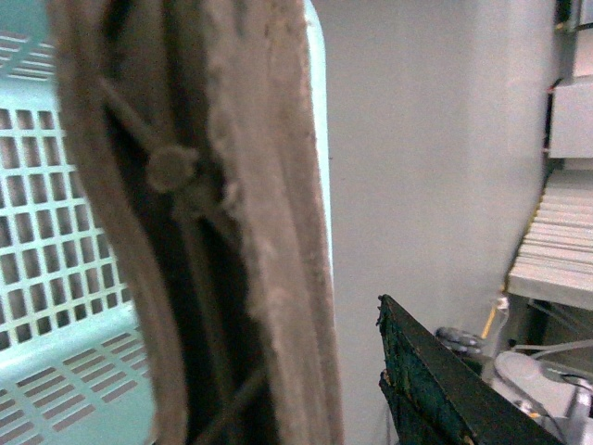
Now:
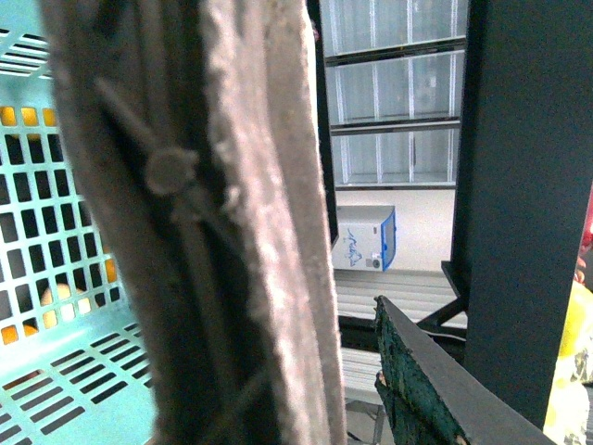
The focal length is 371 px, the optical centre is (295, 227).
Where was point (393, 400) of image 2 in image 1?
on the gripper
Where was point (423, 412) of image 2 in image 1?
on the gripper
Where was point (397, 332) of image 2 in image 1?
on the gripper
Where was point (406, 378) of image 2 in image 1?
on the gripper
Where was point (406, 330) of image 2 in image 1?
on the gripper
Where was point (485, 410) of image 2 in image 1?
on the gripper
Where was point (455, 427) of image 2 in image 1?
on the gripper
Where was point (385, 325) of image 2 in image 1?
on the gripper
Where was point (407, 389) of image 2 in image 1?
on the gripper
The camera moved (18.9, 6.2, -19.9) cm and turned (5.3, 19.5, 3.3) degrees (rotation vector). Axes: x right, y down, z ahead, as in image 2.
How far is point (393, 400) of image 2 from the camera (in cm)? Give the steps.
Match in image 1: it moves with the camera, so can't triangulate
Depth by eye ≈ 8.6 cm
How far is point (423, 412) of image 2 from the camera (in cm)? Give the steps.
Match in image 1: it moves with the camera, so can't triangulate
Depth by eye ≈ 7.2 cm
